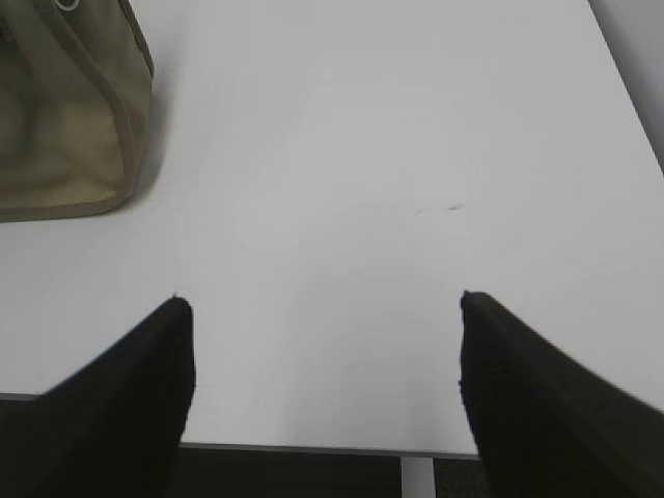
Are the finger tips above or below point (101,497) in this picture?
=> above
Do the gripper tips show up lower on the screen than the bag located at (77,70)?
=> yes
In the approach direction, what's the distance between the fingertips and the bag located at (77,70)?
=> ~23.8 cm
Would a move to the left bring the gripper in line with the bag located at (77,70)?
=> yes
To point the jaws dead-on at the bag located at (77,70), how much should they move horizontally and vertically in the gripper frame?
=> 15.3 cm to the left / 3.2 cm up
